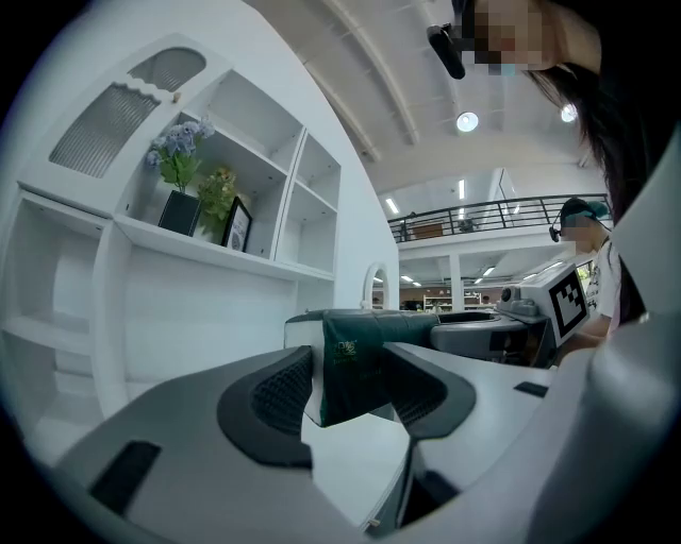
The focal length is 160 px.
farther from viewpoint the surface at (x=468, y=139) vs the pack at (x=355, y=360) - the surface at (x=468, y=139)
depth reading for the surface at (x=378, y=275) - 5.7 ft
the surface at (x=345, y=285) z distance from camera - 3.9 ft
measured depth of the surface at (x=398, y=137) - 14.7 ft
measured depth of the surface at (x=385, y=224) - 7.2 ft
camera-to-surface at (x=254, y=168) distance - 1.5 ft
